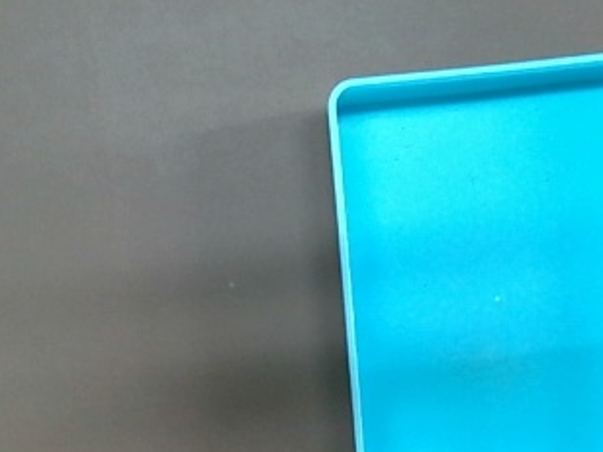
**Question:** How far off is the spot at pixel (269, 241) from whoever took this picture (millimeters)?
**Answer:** 539 mm.

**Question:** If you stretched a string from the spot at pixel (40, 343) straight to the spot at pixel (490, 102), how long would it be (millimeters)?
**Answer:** 361 mm.

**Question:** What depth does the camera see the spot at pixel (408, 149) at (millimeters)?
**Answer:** 536 mm.

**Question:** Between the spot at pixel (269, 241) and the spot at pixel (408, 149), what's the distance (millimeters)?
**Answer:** 115 mm.

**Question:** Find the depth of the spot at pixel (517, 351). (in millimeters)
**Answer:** 557 mm.

